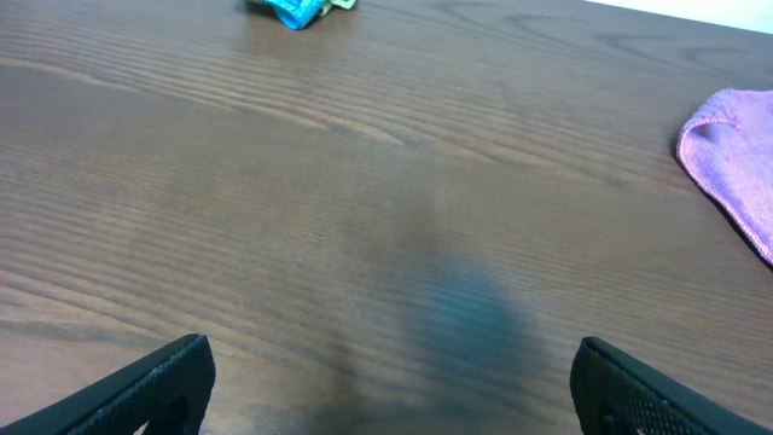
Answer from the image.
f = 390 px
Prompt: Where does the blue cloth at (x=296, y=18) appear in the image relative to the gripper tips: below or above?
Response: Above

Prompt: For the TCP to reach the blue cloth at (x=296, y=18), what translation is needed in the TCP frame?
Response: 9.0 cm to the left, 8.0 cm up, 35.0 cm forward

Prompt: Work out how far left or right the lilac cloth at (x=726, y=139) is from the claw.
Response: 30.4 cm to the right

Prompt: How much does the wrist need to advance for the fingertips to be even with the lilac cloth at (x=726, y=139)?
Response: Approximately 27.6 cm

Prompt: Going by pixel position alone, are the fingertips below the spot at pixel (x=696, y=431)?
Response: No

